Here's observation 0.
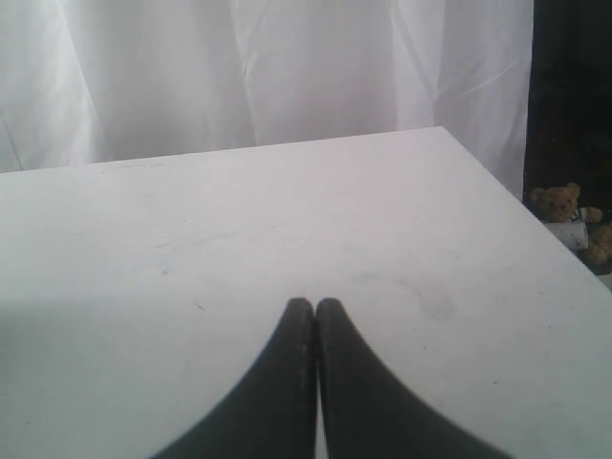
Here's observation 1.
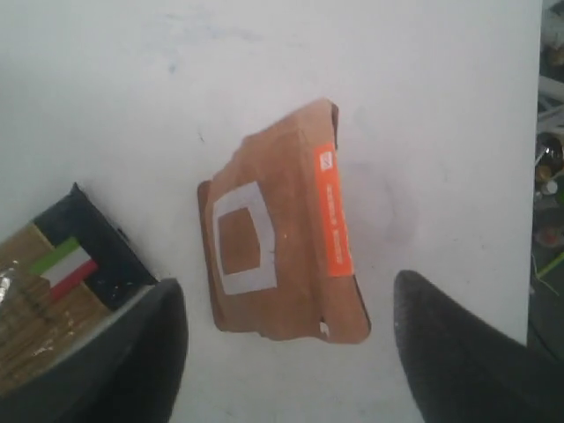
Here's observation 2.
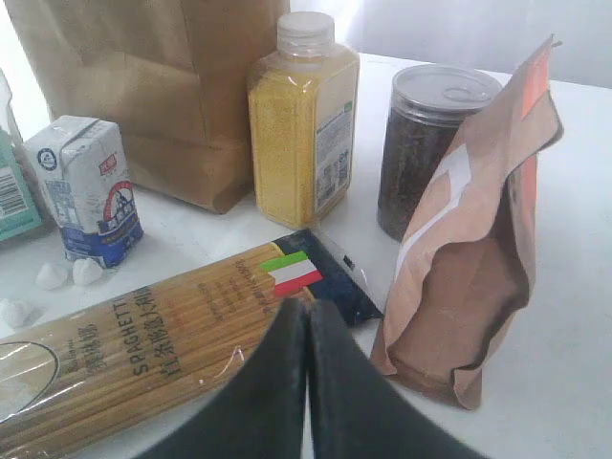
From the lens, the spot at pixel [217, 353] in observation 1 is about 34.7 centimeters away.
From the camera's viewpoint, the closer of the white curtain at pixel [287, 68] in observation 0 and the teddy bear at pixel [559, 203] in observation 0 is the white curtain.
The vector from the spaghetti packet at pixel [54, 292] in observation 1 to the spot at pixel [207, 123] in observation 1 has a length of 18.1 centimeters.
